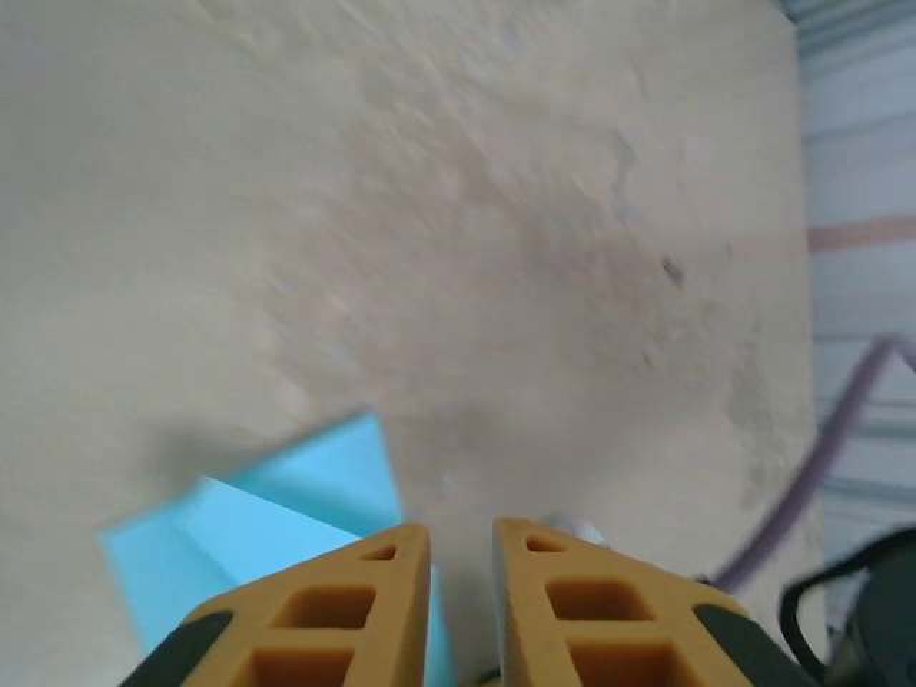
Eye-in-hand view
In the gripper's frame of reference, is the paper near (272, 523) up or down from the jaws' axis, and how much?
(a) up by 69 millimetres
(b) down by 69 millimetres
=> (b) down by 69 millimetres
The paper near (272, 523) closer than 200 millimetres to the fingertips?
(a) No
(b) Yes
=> (b) Yes
